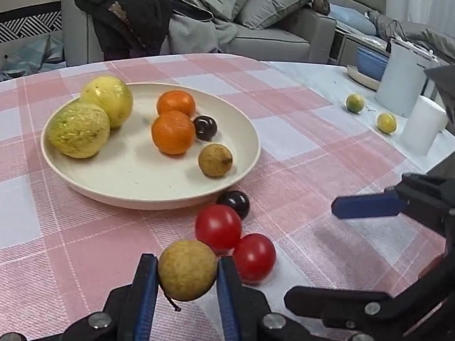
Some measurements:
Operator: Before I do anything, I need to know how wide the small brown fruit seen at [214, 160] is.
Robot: 0.028 metres
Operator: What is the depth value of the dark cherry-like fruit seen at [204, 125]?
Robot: That's 0.287 metres.
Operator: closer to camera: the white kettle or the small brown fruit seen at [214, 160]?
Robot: the small brown fruit
